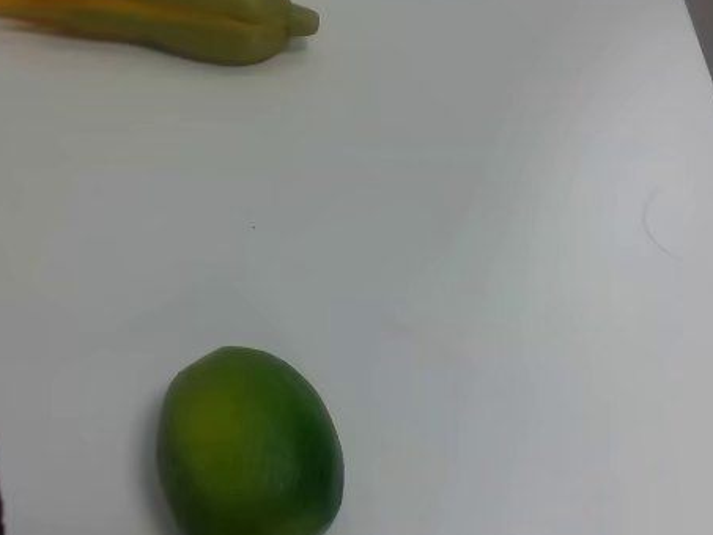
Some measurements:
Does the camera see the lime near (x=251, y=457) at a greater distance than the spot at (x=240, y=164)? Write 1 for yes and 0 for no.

0

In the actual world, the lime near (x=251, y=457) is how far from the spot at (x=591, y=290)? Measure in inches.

6.8 in or so.

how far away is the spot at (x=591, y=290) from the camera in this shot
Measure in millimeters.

The spot at (x=591, y=290) sits about 411 mm away.

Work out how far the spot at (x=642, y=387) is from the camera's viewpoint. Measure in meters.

It's 0.381 m away.

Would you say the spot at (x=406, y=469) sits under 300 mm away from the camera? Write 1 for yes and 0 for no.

0

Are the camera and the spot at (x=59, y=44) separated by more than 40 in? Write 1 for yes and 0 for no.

0

